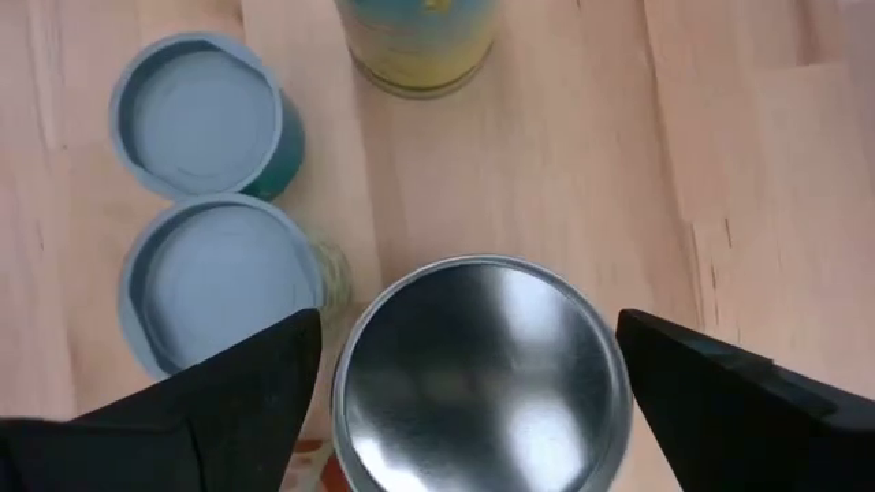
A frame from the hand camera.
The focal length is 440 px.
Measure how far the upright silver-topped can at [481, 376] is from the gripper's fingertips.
approx 1.3 centimeters
